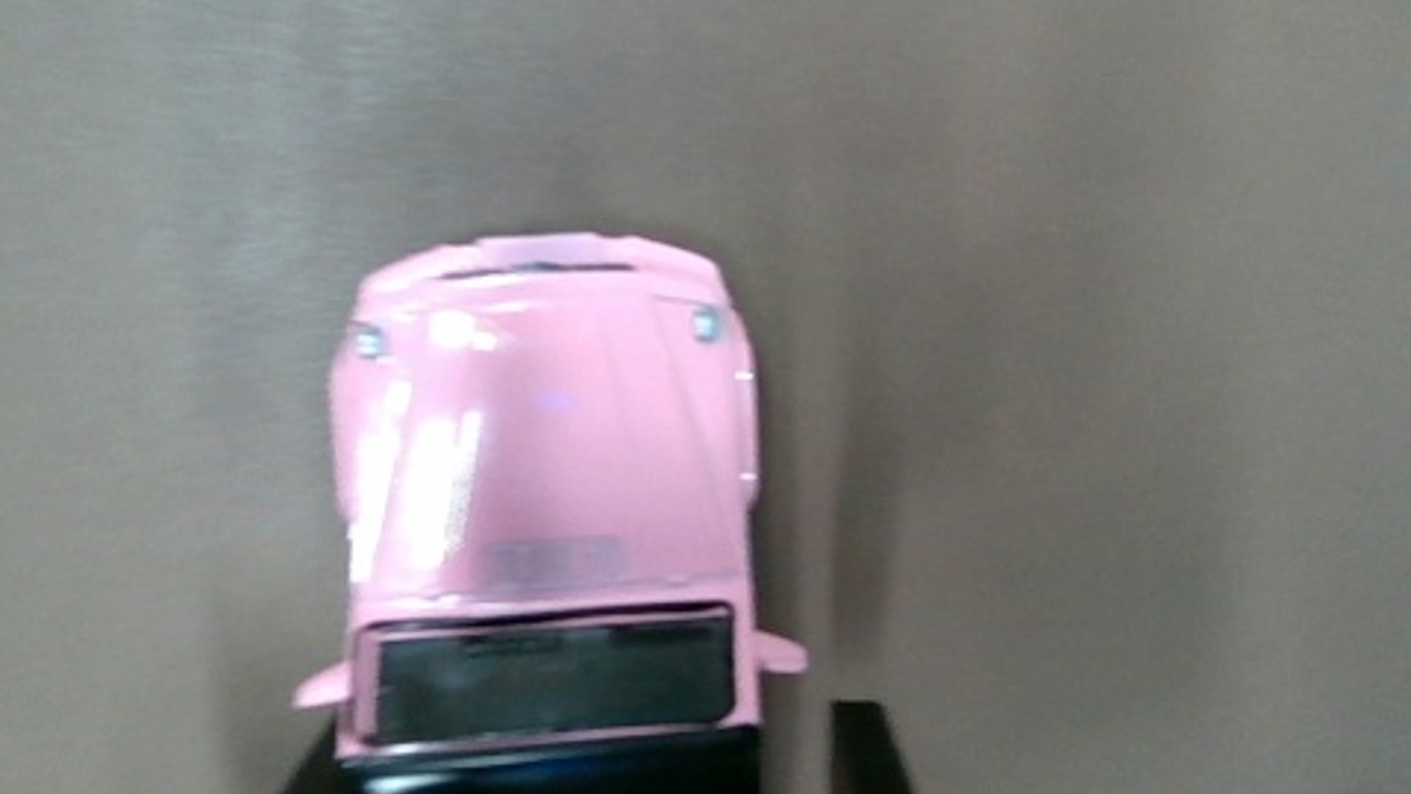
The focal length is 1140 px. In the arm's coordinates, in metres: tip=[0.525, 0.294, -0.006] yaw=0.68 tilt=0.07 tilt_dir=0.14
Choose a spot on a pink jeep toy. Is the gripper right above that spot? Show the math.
Pink jeep toy: pixel (542, 689)
Spot straight below the gripper: (613, 752)
Error right in the image ≈ -0.006 m
Error up in the image ≈ 0.029 m
Image right, in the arm's axes = (cos(yaw), sin(yaw)) = (cos(0.68), sin(0.68)) = (0.778, 0.629)
Image up, in the arm's axes = (-sin(yaw), cos(yaw)) = (-0.629, 0.778)
Move = error right × image right + error up × image up = -0.006 × (0.778, 0.629) + 0.029 × (-0.629, 0.778) = (-0.023, 0.019) m
Goal = tip + move = (0.525, 0.294) + (-0.023, 0.019) = (0.502, 0.313) m
Distance to move = √((-0.023)² + 0.019²) = 0.030 m
Lined up (within 0.02 m)? 0.030 ≥ 0.02, so no
